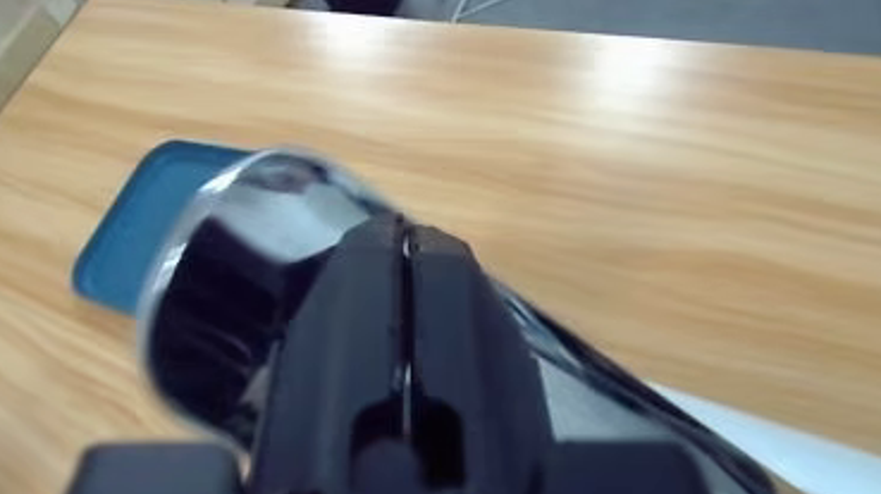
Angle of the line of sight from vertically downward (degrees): 36
